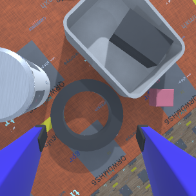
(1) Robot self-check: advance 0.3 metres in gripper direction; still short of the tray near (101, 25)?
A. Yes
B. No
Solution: B
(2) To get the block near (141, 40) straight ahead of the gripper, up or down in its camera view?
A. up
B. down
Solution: A
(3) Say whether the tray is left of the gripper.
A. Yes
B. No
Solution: B
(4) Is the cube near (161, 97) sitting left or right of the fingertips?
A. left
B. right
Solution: B
